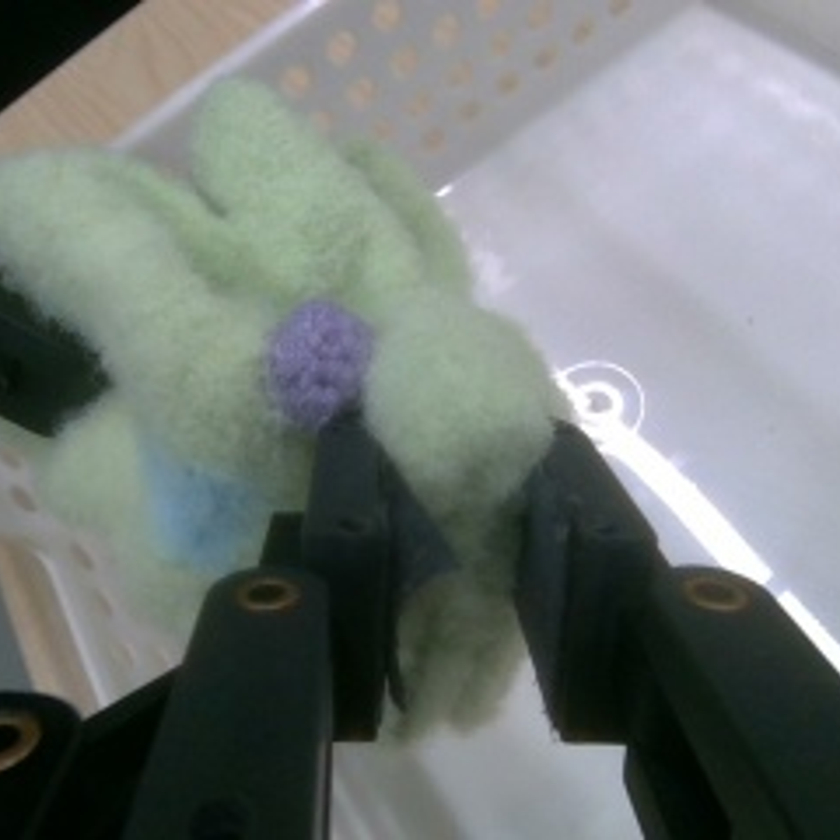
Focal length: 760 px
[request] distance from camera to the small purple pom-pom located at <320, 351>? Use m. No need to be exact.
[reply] Its depth is about 0.09 meters.
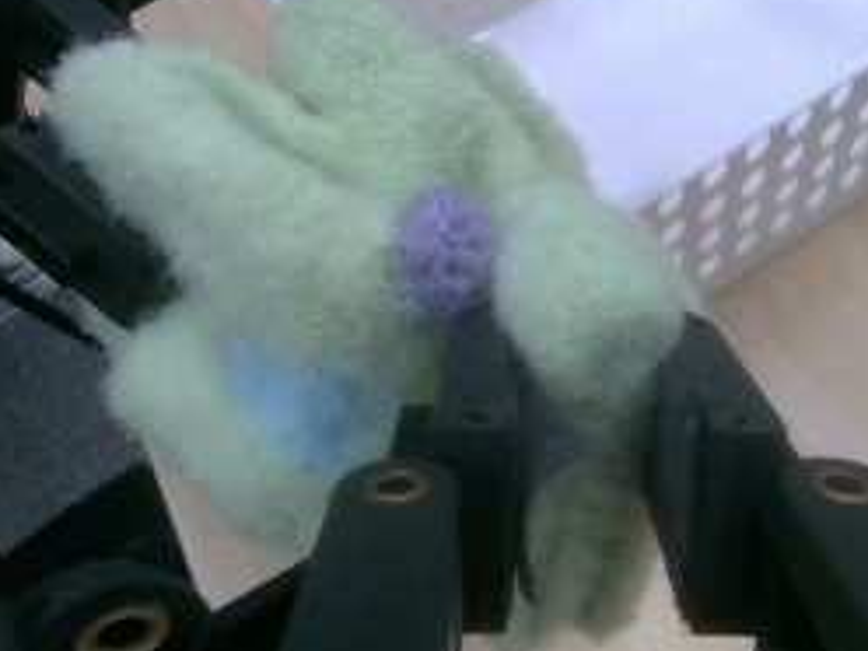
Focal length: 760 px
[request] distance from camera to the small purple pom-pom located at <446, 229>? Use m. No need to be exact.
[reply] Its depth is about 0.09 meters.
